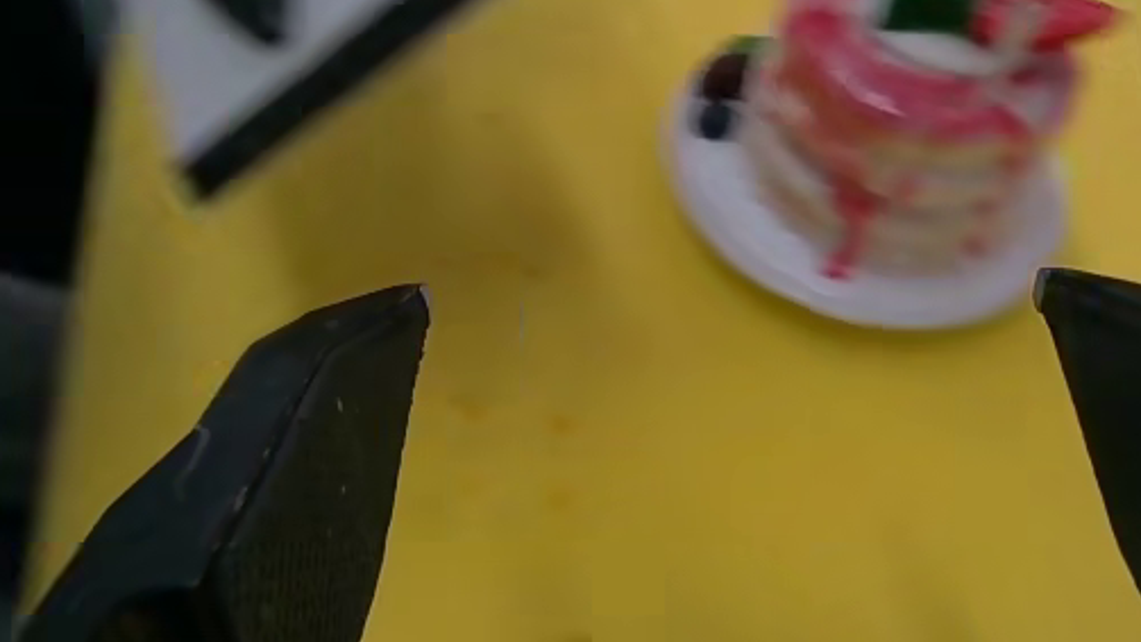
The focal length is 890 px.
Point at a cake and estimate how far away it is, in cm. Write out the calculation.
Position in the image: (894, 146)
Edges: (761, 48), (1043, 174)
Span in pixels = sqrt((1043 - 761)^2 + (174 - 48)^2) = 309 px
Actual span ≈ 8.2 cm
Distance = focal length * actual span / span in pixels = 890 * 8.2 / 309 = 23.6 cm
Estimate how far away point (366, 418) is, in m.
0.082
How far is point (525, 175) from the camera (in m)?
0.268
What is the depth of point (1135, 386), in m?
0.084
